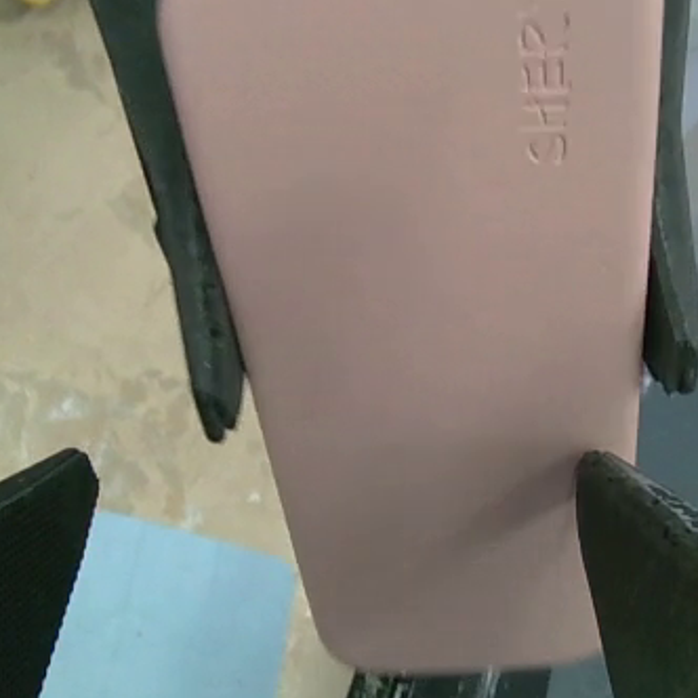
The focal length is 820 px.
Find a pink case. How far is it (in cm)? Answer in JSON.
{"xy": [415, 53], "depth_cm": 10.9}
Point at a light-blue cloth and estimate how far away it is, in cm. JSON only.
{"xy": [171, 644], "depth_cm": 47.5}
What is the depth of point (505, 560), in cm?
16.8
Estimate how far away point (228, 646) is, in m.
0.49
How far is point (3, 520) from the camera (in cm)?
11.1
